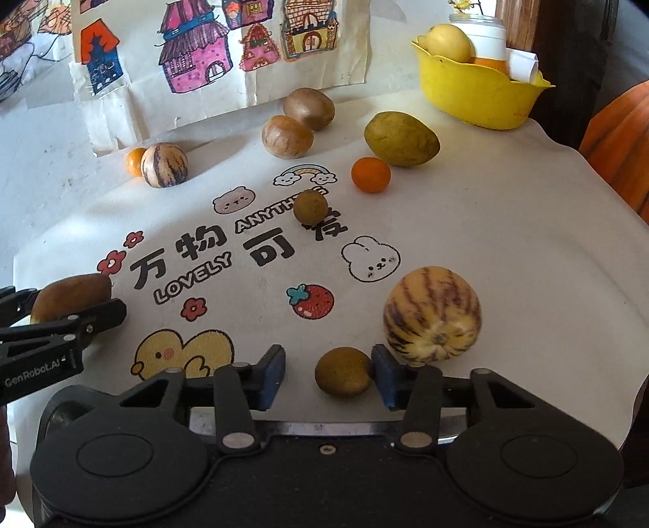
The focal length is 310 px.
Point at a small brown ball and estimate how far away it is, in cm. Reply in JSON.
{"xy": [310, 207], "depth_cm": 22.1}
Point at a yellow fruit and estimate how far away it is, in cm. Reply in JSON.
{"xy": [448, 43], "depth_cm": 25.5}
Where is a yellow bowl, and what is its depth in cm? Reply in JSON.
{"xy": [479, 96], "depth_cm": 29.2}
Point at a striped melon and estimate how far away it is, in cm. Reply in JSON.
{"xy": [432, 314], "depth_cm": 13.7}
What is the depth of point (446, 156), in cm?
29.8
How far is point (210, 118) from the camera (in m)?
0.301
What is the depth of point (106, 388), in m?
0.154
